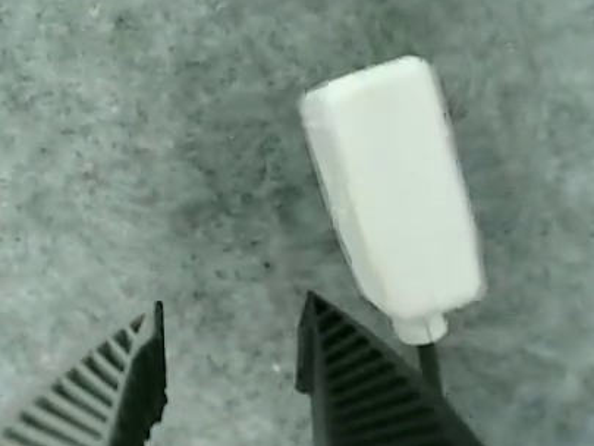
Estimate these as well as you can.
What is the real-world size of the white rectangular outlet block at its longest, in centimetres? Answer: About 5.4 cm
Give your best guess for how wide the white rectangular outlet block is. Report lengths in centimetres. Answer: About 2.4 cm
